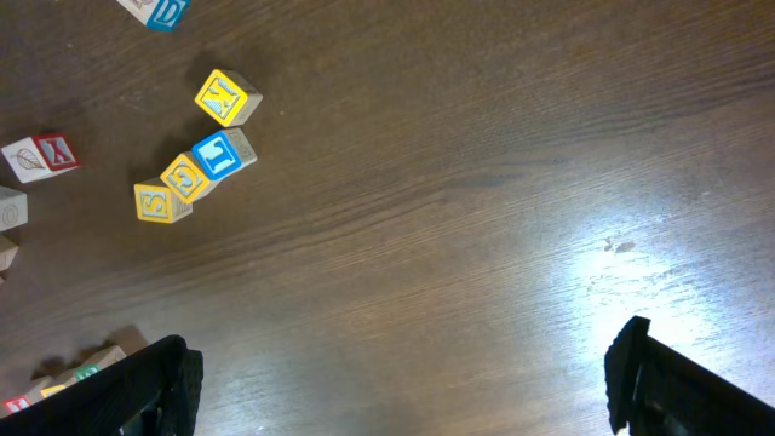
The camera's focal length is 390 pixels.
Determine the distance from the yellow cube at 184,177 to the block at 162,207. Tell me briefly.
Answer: 35 mm or so.
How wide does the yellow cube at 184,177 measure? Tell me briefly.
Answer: About 34 mm.
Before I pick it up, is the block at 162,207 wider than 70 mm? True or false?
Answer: False.
